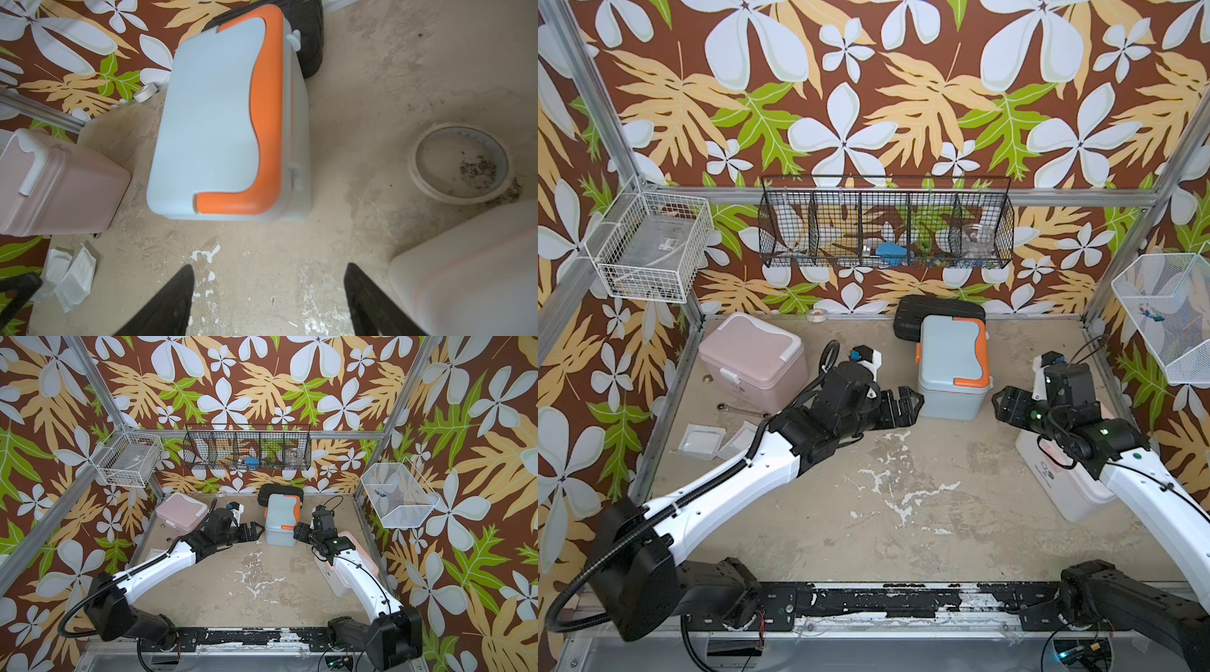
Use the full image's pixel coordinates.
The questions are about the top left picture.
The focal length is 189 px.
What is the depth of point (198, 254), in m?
0.335
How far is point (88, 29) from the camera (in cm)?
40.6
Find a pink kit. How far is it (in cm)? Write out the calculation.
Location: (58, 189)
Endpoints: (65, 141), (65, 234)
Span in pixels = 234 - 141 = 93 px
Real span ≈ 17.4 cm
Distance from the camera = focal length · real span / span in pixels = 189 · 17.4 / 93 = 35.4 cm
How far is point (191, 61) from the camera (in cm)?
22.7
